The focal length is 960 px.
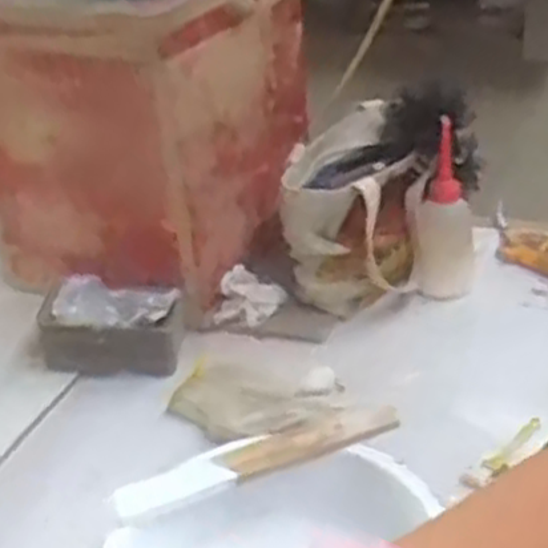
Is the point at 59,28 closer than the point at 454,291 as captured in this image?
Yes

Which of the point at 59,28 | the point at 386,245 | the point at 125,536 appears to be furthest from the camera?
the point at 386,245

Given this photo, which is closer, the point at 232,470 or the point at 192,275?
the point at 232,470

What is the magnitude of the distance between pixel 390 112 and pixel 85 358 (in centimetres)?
39.2

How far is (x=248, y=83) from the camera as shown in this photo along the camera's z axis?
3.116 feet

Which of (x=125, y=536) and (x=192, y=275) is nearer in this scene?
(x=125, y=536)

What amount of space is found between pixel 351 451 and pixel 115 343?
0.312 meters

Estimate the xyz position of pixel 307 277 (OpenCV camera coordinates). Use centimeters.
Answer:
(3.4, 0.4, 96.0)

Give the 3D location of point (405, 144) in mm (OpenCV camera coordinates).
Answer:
(134, -132, 986)

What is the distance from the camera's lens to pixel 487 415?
2.664 feet

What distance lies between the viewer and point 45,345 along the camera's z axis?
35.89 inches

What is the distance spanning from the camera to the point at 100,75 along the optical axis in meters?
0.851

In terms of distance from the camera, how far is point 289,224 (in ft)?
3.064

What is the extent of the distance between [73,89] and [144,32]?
0.261ft

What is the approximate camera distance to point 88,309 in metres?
0.912

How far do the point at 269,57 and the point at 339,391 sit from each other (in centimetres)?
34.8

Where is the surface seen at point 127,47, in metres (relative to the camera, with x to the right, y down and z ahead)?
(-0.123, -0.192, 0.852)

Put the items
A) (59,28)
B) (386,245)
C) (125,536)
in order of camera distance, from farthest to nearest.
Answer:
(386,245)
(59,28)
(125,536)

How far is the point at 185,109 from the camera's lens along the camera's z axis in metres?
0.874

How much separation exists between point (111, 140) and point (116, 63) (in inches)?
2.77

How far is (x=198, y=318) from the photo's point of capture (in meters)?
0.958

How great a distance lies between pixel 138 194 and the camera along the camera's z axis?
2.973 ft

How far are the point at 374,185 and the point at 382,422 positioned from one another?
292mm
